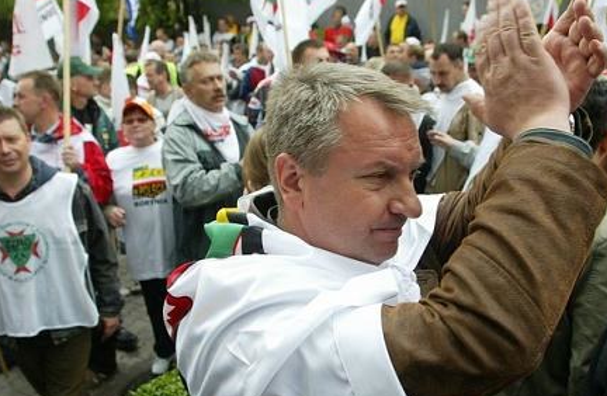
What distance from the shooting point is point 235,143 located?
177 inches

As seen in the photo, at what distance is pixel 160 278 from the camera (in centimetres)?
488

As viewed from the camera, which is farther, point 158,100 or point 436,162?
point 158,100

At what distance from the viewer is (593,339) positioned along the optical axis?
6.79ft

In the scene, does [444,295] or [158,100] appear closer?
[444,295]

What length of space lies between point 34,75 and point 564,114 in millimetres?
4710

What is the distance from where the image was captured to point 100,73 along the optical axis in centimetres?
750

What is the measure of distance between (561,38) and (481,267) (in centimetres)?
56

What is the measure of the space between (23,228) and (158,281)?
1.64 meters

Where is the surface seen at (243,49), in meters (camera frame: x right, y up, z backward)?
(-1.36, 3.37, -14.70)

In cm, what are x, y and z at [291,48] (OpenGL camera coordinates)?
(-11, 141, -609)

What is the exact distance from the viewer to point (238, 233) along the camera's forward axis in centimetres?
134

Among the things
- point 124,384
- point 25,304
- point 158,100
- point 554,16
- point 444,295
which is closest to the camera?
point 444,295

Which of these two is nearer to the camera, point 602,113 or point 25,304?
point 602,113

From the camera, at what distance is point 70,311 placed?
3.55 meters

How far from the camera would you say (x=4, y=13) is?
29429 mm

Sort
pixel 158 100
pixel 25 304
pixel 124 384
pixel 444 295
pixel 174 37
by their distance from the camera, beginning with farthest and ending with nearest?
pixel 174 37, pixel 158 100, pixel 124 384, pixel 25 304, pixel 444 295

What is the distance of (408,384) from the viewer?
1.00 metres

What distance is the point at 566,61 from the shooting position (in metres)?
1.28

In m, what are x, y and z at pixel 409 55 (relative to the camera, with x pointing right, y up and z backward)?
(1.71, 2.30, -10.44)

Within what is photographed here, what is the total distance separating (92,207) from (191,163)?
0.72 m

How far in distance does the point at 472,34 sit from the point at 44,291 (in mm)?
10432

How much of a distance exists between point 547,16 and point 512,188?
16.1ft
